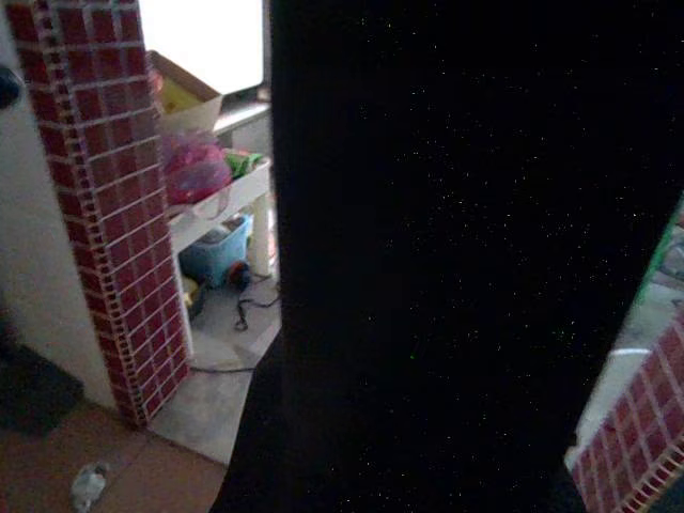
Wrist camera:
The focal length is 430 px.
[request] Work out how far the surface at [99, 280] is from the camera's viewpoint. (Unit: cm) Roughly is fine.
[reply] 74 centimeters from the camera.
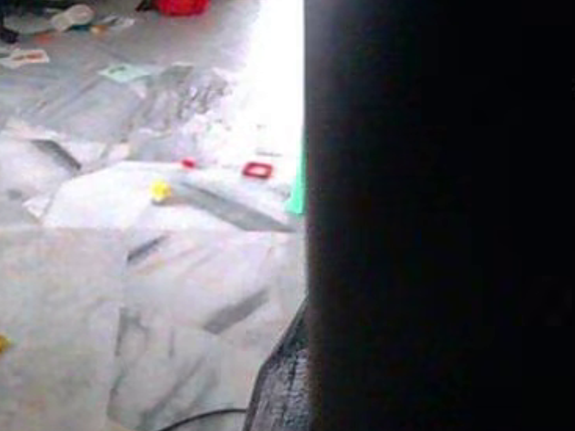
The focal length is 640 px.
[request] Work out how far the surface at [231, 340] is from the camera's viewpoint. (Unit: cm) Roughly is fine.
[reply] 119 centimeters from the camera.
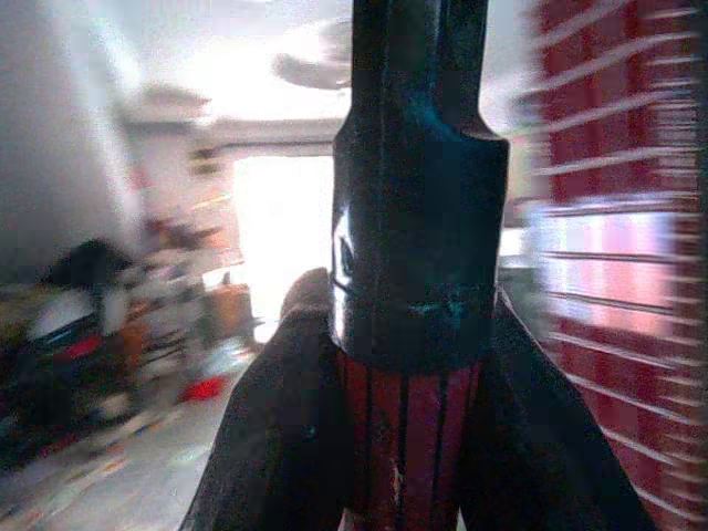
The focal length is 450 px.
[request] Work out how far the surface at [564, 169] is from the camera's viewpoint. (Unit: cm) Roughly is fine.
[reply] 53 centimeters from the camera.
